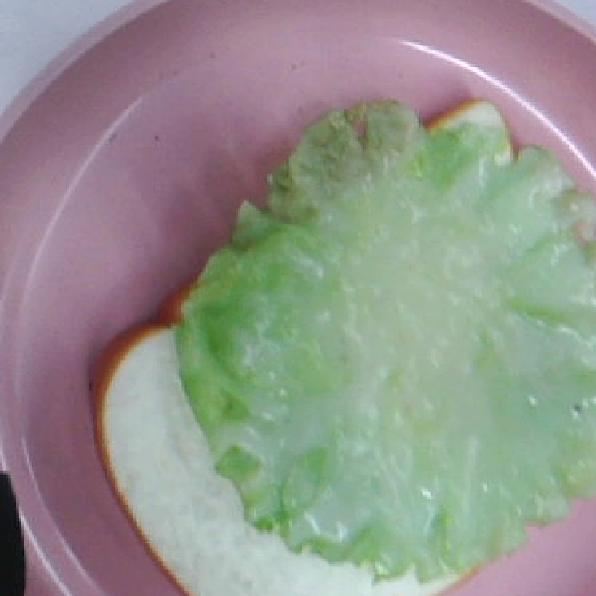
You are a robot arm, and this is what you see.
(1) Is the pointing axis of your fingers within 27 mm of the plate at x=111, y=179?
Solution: no
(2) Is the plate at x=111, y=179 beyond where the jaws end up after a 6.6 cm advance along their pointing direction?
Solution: yes
